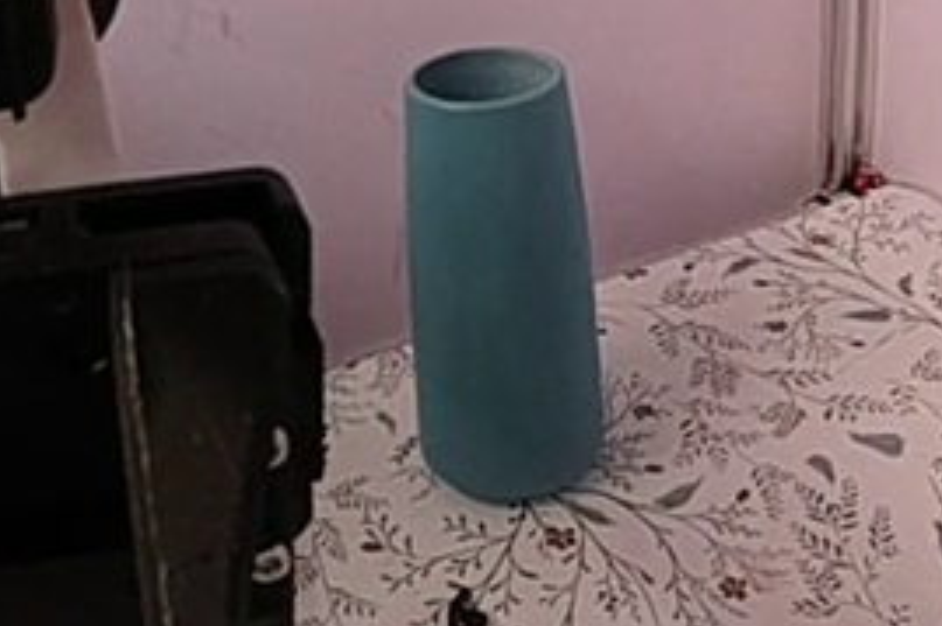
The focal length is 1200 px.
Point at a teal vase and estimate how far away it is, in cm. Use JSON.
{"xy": [502, 274], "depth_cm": 52.5}
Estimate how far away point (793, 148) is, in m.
0.832
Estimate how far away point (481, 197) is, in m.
0.506
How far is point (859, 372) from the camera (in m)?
0.629
